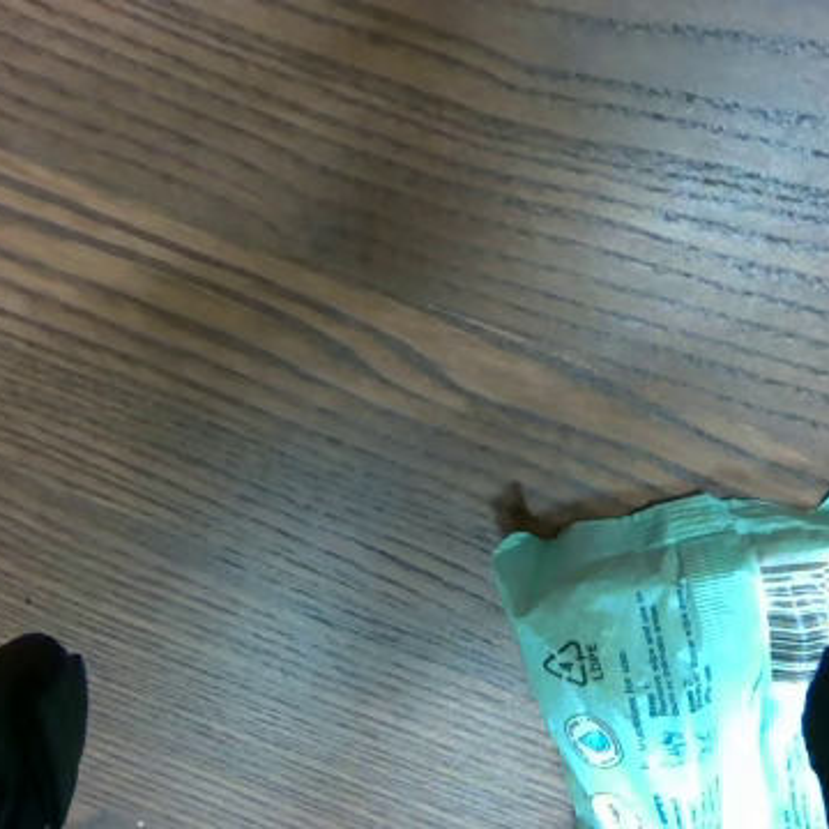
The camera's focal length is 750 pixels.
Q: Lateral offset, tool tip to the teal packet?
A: 2.0 inches to the right
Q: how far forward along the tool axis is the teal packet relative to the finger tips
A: 1.7 inches
